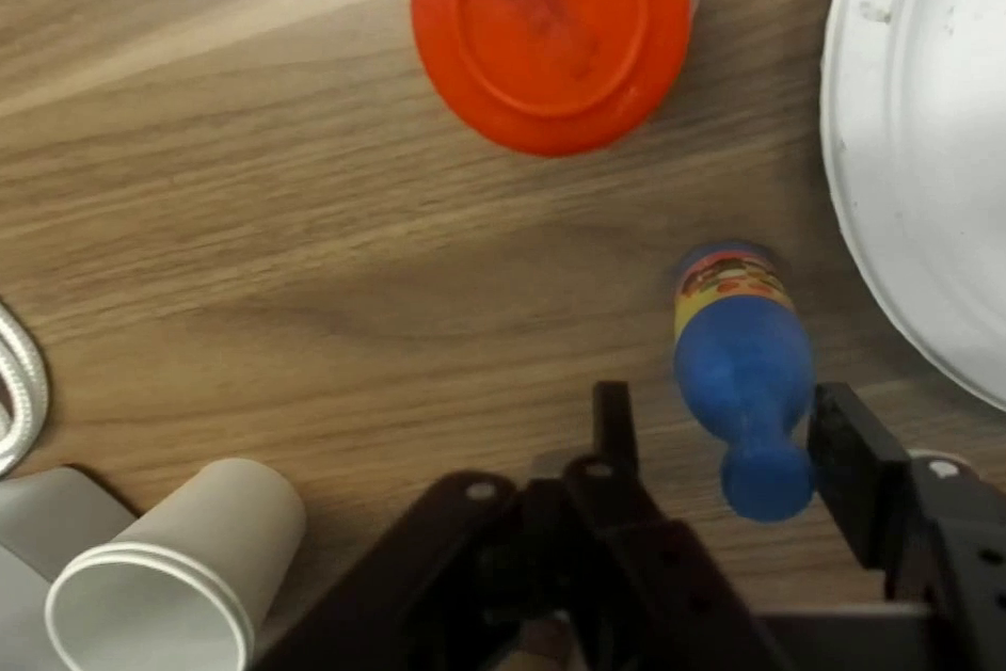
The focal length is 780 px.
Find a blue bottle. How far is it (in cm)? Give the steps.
Location: (745, 364)
Endpoints: (677, 382), (815, 382)
Apparent size = 815 - 677 = 138 px
Actual size ≈ 3.0 cm
Distance = focal length · actual size / apparent size = 780 · 3.0 / 138 = 17.0 cm
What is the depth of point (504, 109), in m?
0.123
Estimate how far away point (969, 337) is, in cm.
22.2
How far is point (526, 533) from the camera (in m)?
0.118
